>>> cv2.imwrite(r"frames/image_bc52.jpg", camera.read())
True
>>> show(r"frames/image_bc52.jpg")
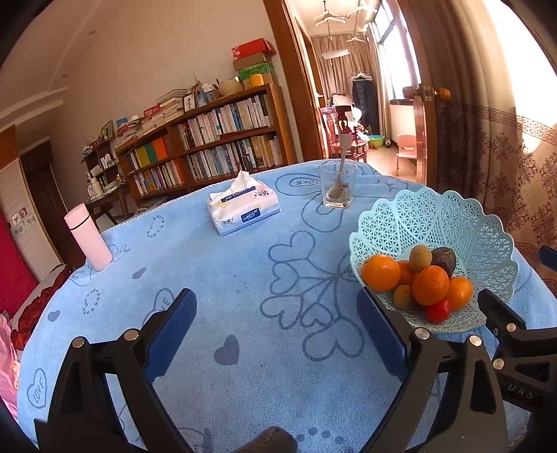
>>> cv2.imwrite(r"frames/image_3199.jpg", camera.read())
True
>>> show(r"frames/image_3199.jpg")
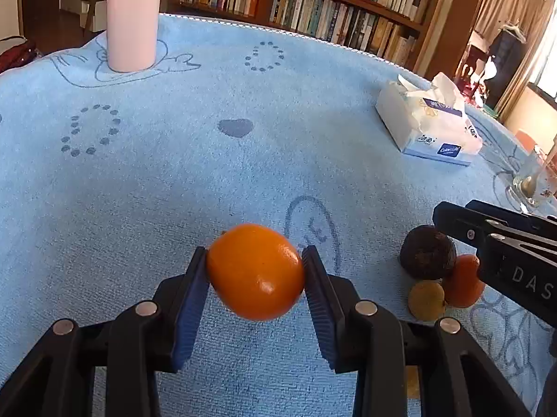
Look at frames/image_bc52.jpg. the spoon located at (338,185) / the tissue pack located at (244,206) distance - 17.5 centimetres.
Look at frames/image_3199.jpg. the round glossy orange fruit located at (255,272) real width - 3.5 centimetres.
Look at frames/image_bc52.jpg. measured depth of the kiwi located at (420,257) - 17.4 centimetres.
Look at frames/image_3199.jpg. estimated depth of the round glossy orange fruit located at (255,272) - 10.0 centimetres.
